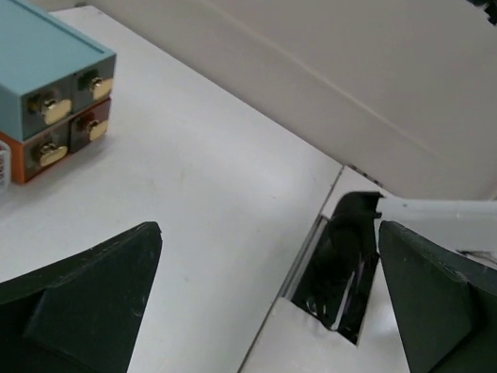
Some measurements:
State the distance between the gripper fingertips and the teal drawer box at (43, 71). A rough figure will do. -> approx. 16 inches
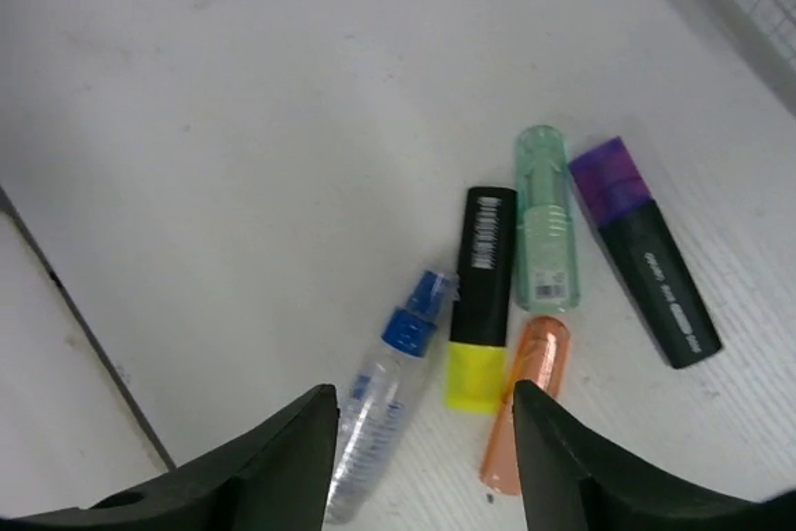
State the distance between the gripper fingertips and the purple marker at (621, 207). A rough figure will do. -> approx. 5 inches
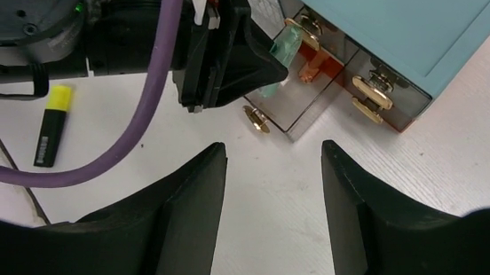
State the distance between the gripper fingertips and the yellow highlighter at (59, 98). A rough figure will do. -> approx. 16 inches
